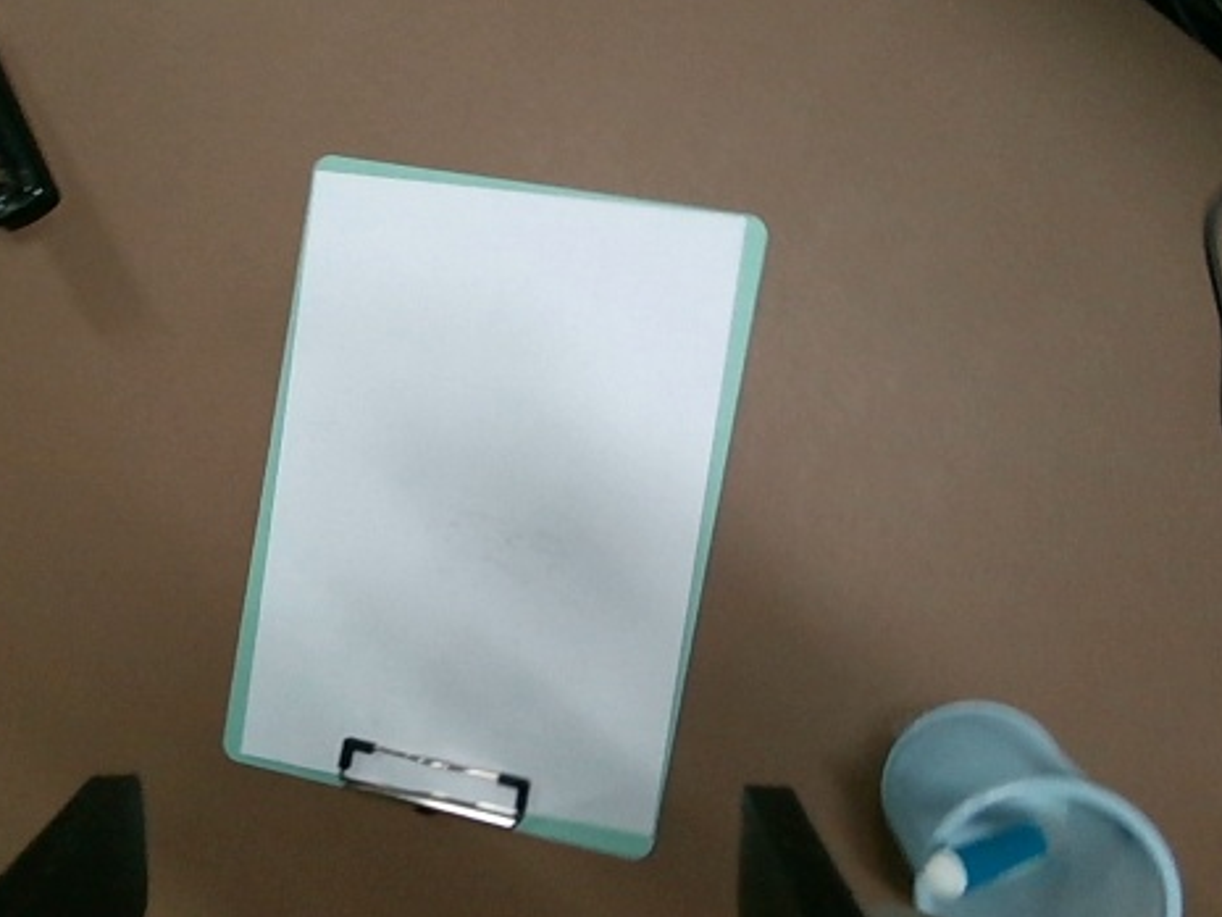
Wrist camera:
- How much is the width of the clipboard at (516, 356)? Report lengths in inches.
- 8.6 in
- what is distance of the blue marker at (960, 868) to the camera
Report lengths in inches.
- 14.1 in
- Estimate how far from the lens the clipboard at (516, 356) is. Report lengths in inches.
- 19.2 in
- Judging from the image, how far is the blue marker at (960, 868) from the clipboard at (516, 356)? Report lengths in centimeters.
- 28.1 cm
